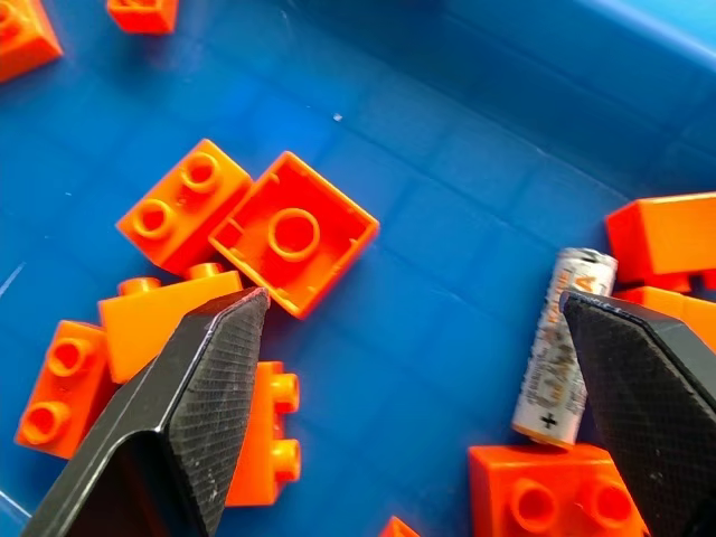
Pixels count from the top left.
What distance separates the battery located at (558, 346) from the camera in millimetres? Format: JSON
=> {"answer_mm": 113}
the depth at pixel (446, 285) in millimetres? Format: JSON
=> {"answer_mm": 129}
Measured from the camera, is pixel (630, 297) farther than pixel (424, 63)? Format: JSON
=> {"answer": false}
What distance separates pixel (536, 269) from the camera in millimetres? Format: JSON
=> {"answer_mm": 130}
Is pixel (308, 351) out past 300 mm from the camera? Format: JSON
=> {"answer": false}
